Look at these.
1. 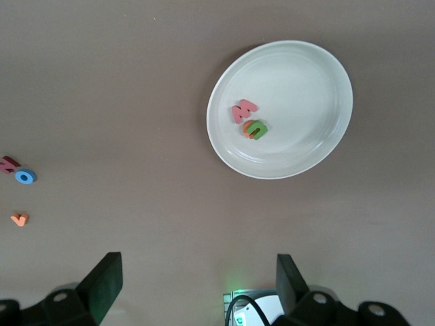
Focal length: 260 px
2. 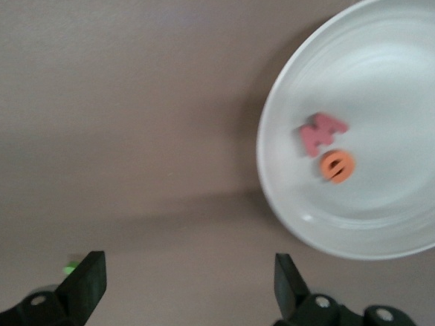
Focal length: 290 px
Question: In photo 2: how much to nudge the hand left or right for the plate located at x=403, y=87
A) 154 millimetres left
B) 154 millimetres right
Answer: B

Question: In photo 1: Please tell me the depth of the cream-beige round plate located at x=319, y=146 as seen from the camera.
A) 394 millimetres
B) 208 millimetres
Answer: A

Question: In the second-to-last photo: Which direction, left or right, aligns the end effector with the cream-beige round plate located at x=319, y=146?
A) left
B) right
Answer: B

